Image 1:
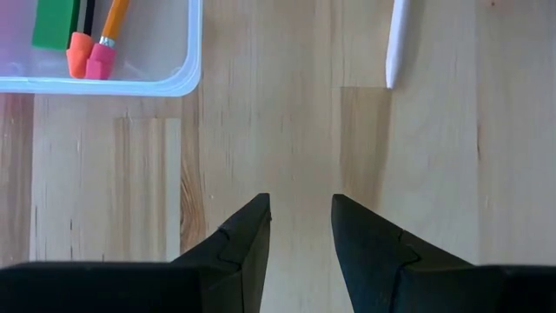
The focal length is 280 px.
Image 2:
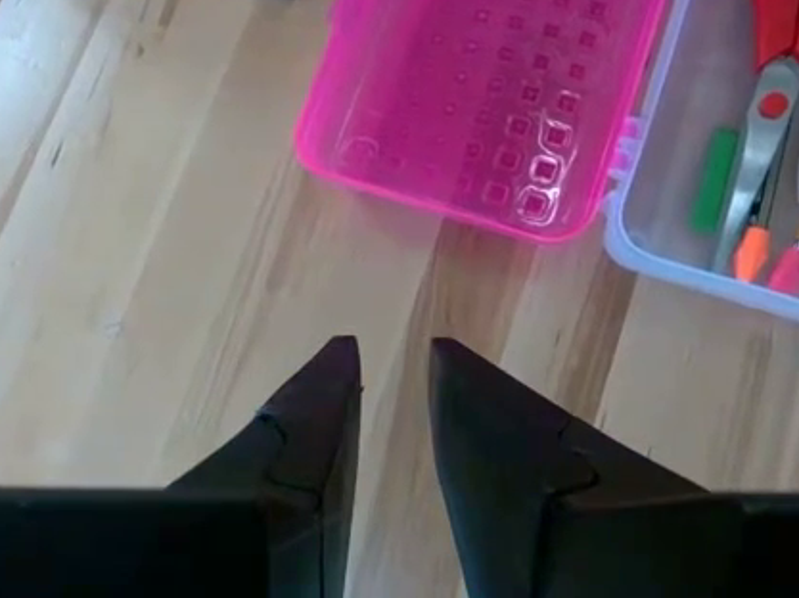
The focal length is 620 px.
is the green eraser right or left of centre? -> right
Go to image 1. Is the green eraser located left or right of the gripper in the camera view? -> left
